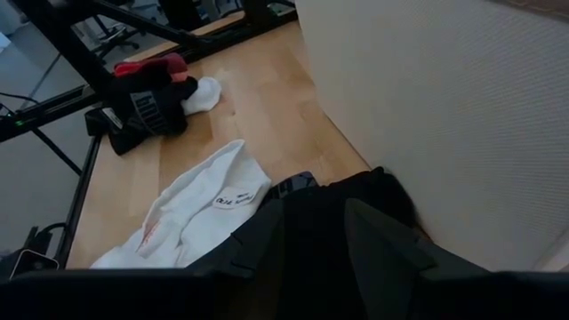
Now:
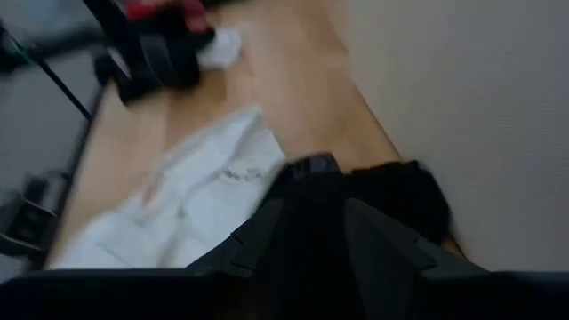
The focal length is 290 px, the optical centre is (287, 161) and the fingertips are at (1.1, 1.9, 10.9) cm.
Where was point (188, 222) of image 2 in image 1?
[188, 249]
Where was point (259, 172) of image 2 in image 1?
[248, 196]
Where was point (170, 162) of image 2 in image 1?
[166, 198]
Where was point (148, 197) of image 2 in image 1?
[149, 232]
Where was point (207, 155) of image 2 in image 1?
[199, 187]
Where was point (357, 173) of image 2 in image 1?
[334, 184]
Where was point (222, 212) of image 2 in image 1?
[218, 234]
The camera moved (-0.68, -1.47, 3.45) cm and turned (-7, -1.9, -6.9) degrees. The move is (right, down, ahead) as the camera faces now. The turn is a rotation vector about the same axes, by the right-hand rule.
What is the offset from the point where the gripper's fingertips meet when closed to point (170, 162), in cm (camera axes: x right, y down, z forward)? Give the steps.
In image 1: (166, 198)
Lens distortion: small
Corrected for the turn = (166, 198) rotated by (7, 1.9, 6.9) degrees = (176, 148)
Shift in y = 148 - 162 = -14 px
Pixels from centre = 148 - 161 = -13 px
Depth = (focal length * move down - pixels from centre * move ahead) / shift = (290 * (-1.47) - (-13) * 3.45) / (-14) = (-426.3 - (-44.85)) / (-14) = -381.45 / (-14) = 27.2 cm
Right of the camera = (x - centre x) * depth / focal length = (170 - 287) * 27.2 / 290 = -11.0 cm
Down from the camera = (y - centre y) * depth / focal length = (162 - 161) * 27.2 / 290 = 0.1 cm
From the fingertips = (right, down, depth) - fingertips = (-11.0, 0.1, 27.2) - (1.1, 1.9, 10.9) = (-12.1, -1.8, 16.3) cm
Between the fingers? no
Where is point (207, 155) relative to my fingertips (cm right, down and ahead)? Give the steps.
In image 1: (199, 187)
Lens distortion: small
Corrected for the turn = (199, 187) rotated by (7, 1.9, 6.9) degrees = (209, 141)
Shift in y = 141 - 155 = -14 px
Pixels from centre = 141 - 161 = -20 px
Depth = (focal length * move down - pixels from centre * move ahead) / shift = (290 * (-1.47) - (-20) * 3.45) / (-14) = (-426.3 - (-69)) / (-14) = -357.3 / (-14) = 25.5 cm
Right of the camera = (x - centre x) * depth / focal length = (207 - 287) * 25.5 / 290 = -7.0 cm
Down from the camera = (y - centre y) * depth / focal length = (155 - 161) * 25.5 / 290 = -0.5 cm
From the fingertips = (right, down, depth) - fingertips = (-7.0, -0.5, 25.5) - (1.1, 1.9, 10.9) = (-8.1, -2.4, 14.6) cm
Between the fingers? no
